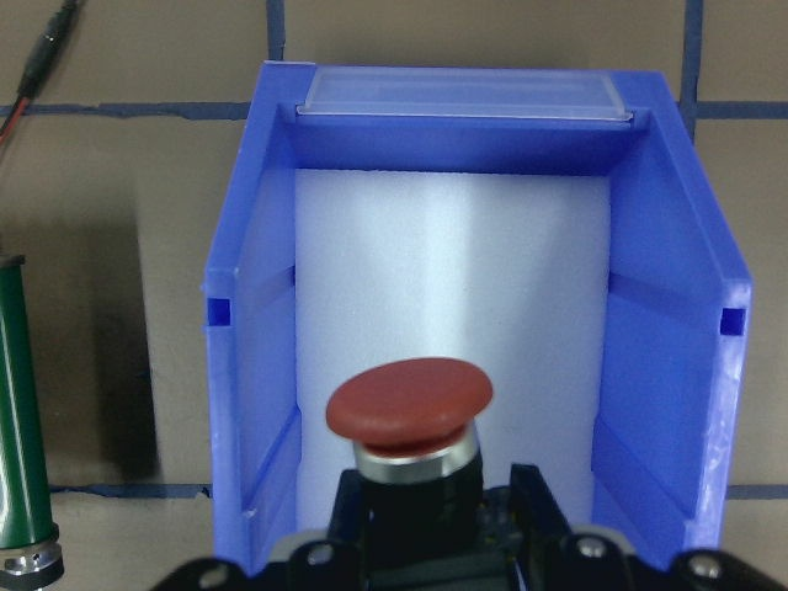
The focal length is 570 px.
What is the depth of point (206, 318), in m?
0.212
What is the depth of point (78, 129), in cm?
34.0
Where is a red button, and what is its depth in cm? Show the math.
Pixel: (414, 405)
Edges: (326, 421), (492, 393)
Size in the image = √((492 − 326)² + (421 − 393)²) = 168 px
Real size ≈ 4.3 cm
Distance = focal length × real size / size in the image = 570 × 4.3 / 168 = 14.6 cm
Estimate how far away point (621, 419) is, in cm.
29.9
